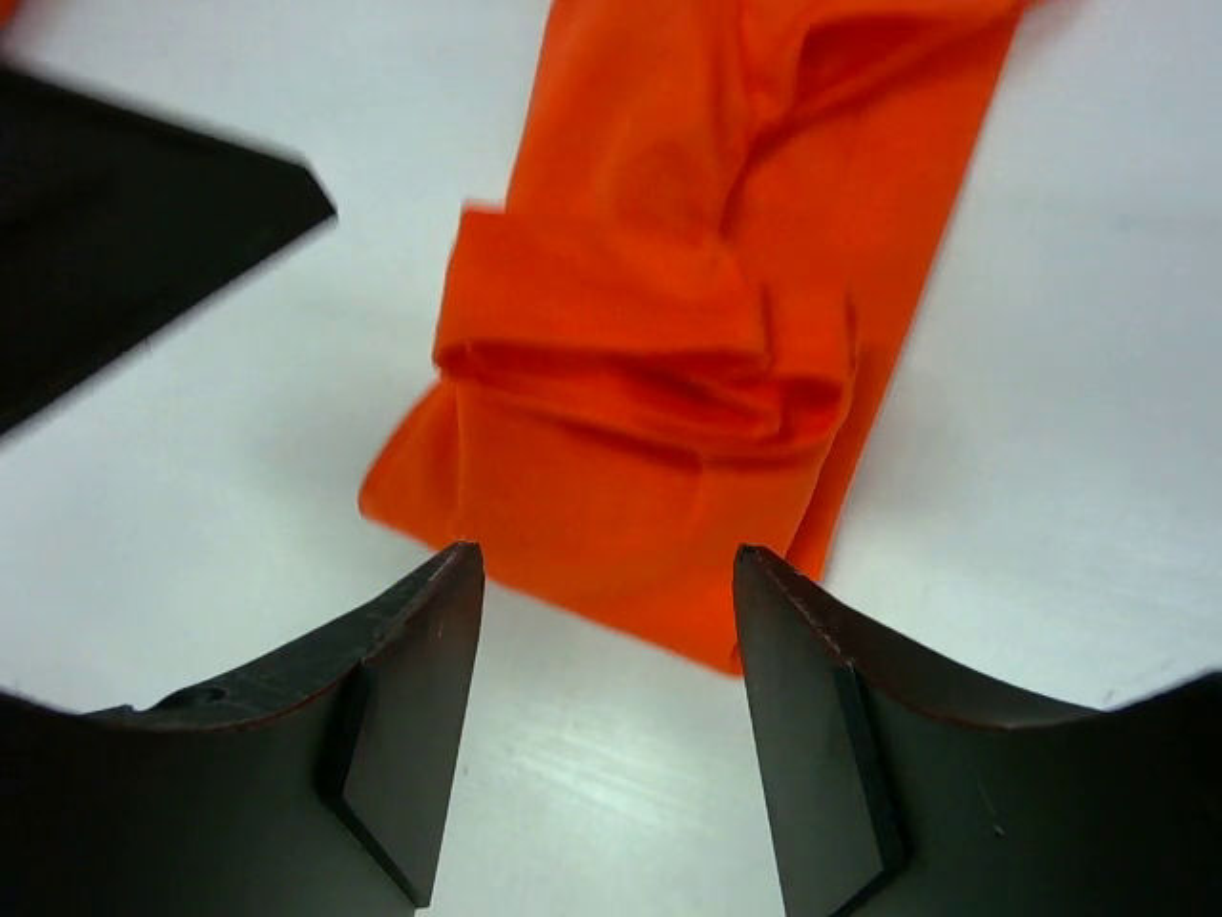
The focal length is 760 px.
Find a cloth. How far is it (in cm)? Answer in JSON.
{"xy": [680, 306], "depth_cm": 19.0}
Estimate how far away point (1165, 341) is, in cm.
22.0
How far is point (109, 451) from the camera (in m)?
0.347
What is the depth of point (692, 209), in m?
0.249
